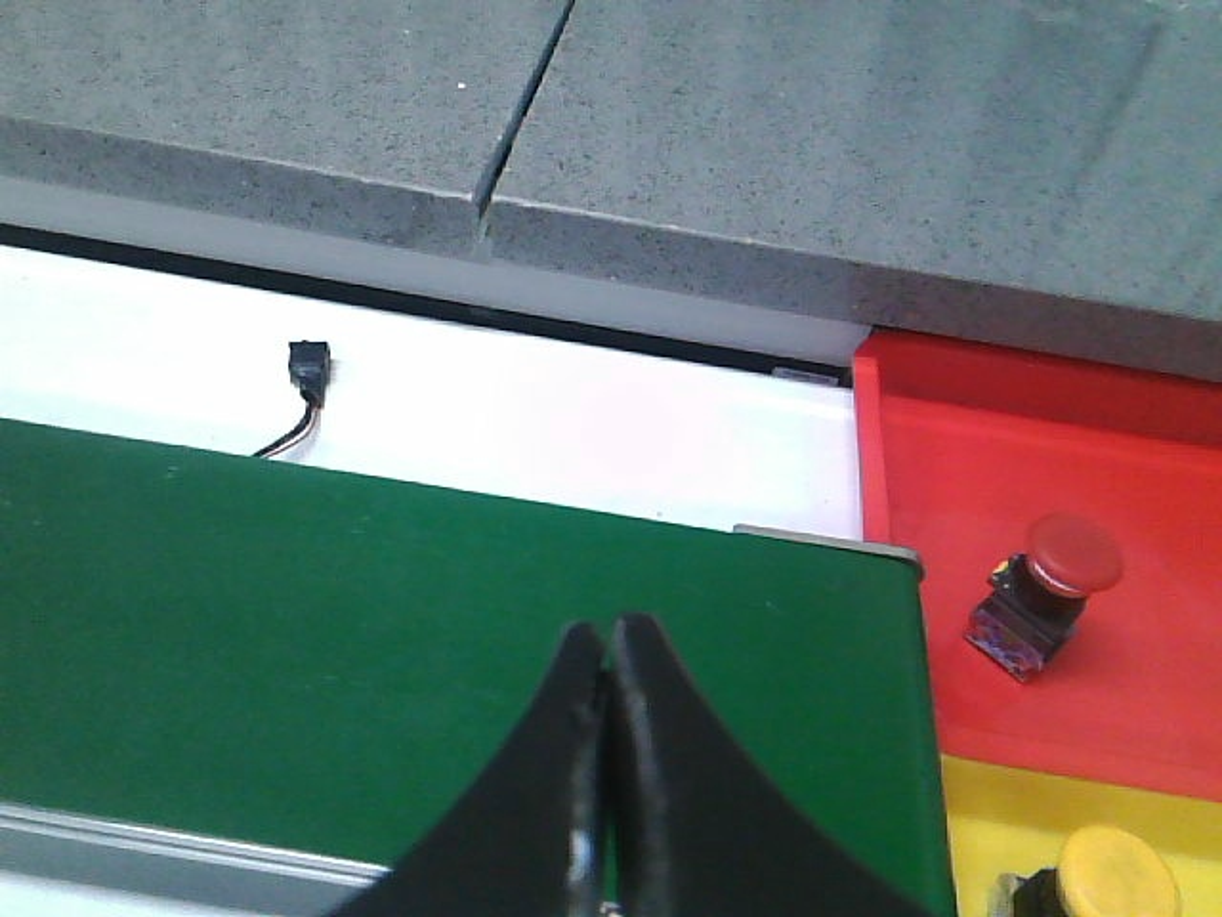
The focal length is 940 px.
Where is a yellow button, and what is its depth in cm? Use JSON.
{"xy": [1112, 881], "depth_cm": 29.7}
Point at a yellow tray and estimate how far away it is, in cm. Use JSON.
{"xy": [984, 841], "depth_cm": 37.6}
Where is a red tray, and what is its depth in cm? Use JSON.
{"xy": [1070, 461], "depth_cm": 52.6}
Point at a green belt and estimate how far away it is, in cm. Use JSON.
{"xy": [384, 612], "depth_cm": 34.8}
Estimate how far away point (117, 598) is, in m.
0.34
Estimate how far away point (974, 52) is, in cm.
65.7
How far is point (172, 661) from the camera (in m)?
0.33
